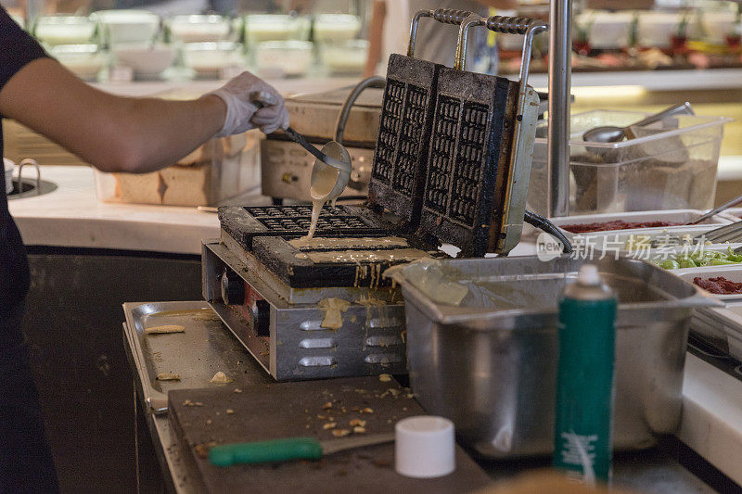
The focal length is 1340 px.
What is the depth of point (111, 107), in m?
1.645
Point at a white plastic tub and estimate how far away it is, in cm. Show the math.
Position in the image: (640, 219)
Endpoints: (553, 222), (729, 219)
Size in the image = √((729 - 553)² + (222 - 219)²) = 176 px
True size ≈ 32.0 cm
Depth = focal length · true size / size in the image = 1340 · 32.0 / 176 = 243.6 cm
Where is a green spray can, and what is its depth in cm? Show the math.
Position in the image: (585, 379)
Endpoints: (583, 481), (587, 264)
Size in the image = √((587 - 583)² + (481 - 264)²) = 217 px
True size ≈ 23.0 cm
Depth = focal length · true size / size in the image = 1340 · 23.0 / 217 = 142.0 cm
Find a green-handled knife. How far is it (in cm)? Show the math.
Position in the image: (288, 449)
Endpoints: (209, 456), (392, 439)
Size in the image = √((392 - 209)² + (456 - 439)²) = 184 px
True size ≈ 20.5 cm
Depth = focal length · true size / size in the image = 1340 · 20.5 / 184 = 149.3 cm
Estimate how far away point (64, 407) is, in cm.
270.8
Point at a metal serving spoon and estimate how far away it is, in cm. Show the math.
Position in the image: (323, 160)
Endpoints: (260, 91), (344, 189)
Size in the image = √((344 - 260)² + (189 - 91)²) = 129 px
True size ≈ 19.8 cm
Depth = focal length · true size / size in the image = 1340 · 19.8 / 129 = 205.7 cm
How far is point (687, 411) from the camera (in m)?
1.602
